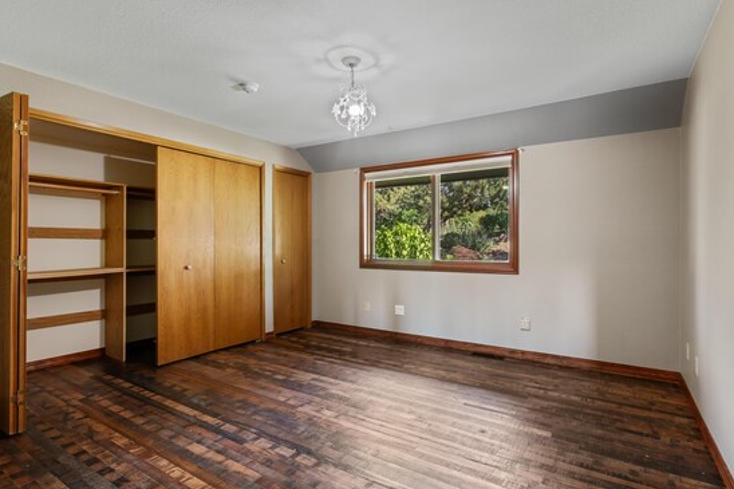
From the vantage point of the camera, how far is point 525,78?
9.92 ft

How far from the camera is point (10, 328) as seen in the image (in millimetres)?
2454

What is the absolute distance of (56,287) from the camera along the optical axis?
3876 millimetres

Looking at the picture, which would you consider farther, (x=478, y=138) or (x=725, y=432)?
(x=478, y=138)

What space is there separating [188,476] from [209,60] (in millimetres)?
2546

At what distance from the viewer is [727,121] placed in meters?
2.05

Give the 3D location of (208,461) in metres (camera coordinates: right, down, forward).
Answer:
(-0.87, 1.19, 2.22)

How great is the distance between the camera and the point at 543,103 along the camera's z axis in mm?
3570

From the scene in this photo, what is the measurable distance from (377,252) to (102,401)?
3.26 meters

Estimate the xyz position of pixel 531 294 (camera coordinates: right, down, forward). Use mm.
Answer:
(1635, 494, 4069)

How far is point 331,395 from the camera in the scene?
3.16m

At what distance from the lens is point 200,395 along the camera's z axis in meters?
3.13

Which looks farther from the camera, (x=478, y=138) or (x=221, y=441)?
(x=478, y=138)

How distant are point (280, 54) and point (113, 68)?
1287 mm

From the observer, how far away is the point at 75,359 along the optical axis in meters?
3.99

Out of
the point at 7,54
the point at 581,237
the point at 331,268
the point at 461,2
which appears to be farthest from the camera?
the point at 331,268

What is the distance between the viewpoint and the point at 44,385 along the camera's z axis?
333cm

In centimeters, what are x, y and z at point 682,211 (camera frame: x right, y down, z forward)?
(255, -27, 330)

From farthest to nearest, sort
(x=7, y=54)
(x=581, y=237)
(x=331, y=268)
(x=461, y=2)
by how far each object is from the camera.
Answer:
(x=331, y=268) → (x=581, y=237) → (x=7, y=54) → (x=461, y=2)

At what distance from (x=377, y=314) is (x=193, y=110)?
121 inches

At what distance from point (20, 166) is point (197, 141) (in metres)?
1.79

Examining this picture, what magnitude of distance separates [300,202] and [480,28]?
11.6 feet

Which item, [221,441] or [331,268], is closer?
[221,441]
